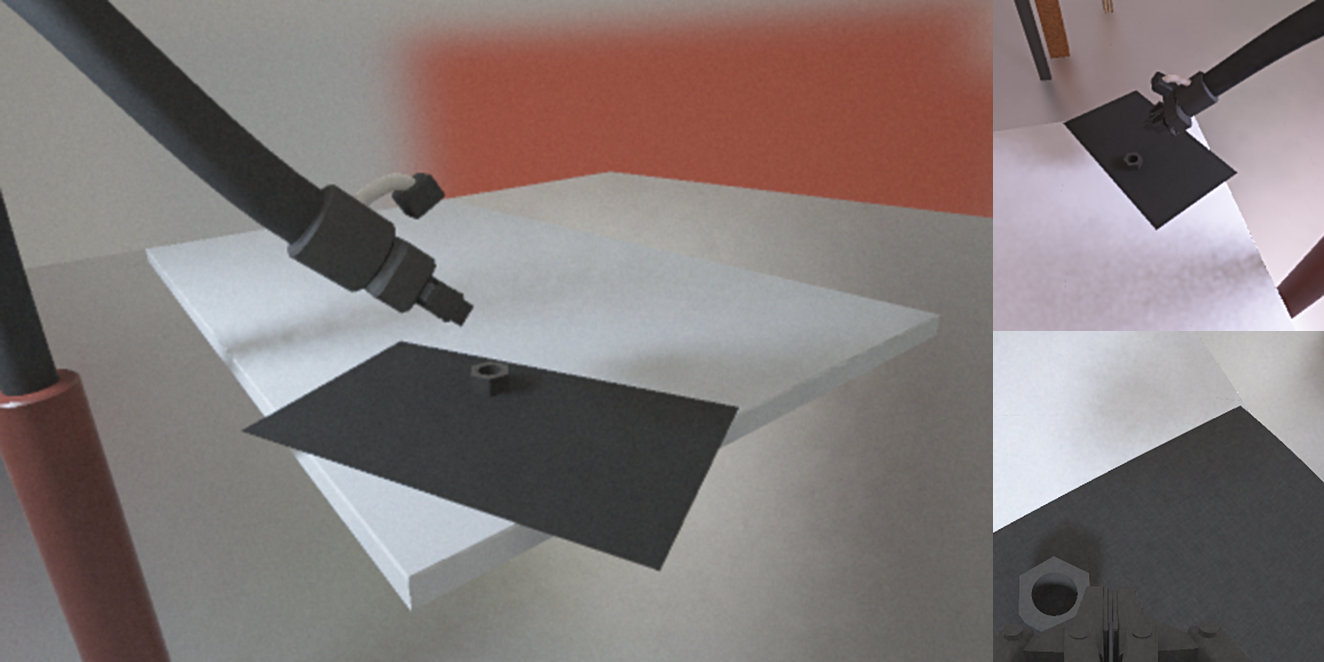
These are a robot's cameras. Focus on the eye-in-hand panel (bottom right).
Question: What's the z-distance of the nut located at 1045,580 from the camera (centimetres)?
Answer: 18.3

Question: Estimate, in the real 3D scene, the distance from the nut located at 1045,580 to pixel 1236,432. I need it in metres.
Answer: 0.204

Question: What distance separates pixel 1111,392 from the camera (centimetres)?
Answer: 30.2

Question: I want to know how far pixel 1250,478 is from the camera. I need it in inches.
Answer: 10.6

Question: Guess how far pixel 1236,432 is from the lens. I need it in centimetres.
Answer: 29.8

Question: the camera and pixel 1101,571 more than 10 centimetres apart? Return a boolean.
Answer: true

